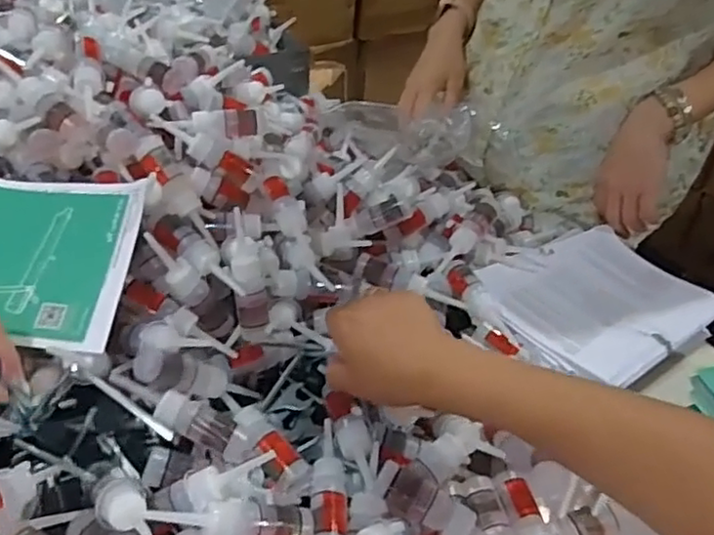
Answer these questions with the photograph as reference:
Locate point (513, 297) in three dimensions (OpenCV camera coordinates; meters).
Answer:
(0.157, 0.030, 0.664)

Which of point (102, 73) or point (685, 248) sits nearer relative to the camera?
point (102, 73)

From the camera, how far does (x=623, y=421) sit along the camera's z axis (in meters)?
0.355

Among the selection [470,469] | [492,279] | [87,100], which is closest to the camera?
[470,469]

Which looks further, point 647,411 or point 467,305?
point 467,305

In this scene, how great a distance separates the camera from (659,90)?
0.700 meters

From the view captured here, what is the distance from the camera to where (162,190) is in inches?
21.52

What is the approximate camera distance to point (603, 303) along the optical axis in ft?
2.196

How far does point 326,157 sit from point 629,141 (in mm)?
335

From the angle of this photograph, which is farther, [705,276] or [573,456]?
[705,276]

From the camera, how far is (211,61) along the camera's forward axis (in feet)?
2.313

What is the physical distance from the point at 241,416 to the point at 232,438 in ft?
0.114

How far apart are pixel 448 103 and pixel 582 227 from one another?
228 mm

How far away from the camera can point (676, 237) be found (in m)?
1.753

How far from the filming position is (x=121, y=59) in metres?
0.635

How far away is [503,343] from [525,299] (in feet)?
0.319

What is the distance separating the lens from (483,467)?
522mm

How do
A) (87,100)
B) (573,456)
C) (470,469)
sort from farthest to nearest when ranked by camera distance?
(87,100) → (470,469) → (573,456)

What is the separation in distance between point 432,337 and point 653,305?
0.346 meters

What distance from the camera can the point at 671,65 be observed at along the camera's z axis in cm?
70.8

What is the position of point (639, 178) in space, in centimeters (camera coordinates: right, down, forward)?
(30.8, -9.8, 72.0)

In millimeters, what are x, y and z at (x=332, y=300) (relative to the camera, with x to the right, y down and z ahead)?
(-22, 29, 590)

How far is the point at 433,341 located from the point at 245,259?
0.594ft
